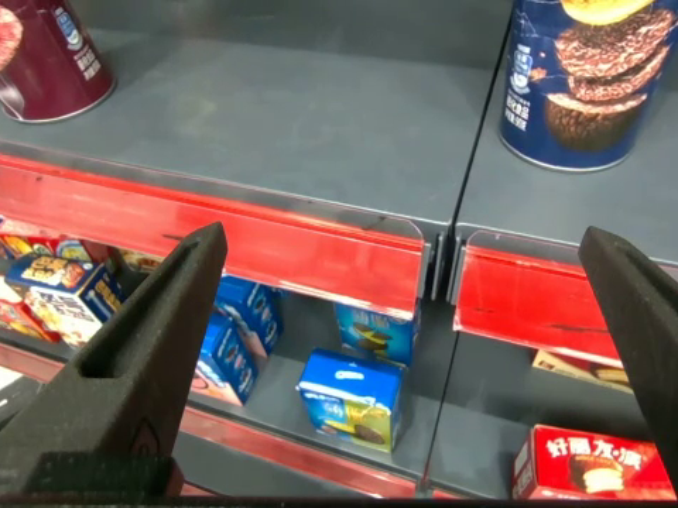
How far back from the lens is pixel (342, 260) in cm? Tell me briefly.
About 22.4 centimetres from the camera.

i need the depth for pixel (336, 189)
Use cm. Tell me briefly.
It's roughly 23.4 centimetres from the lens.

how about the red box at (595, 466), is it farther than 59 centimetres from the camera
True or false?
False

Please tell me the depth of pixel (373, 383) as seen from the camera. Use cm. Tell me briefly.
Approximately 47.1 centimetres.

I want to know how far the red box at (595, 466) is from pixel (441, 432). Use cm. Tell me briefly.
Straight line: 18.6 centimetres.

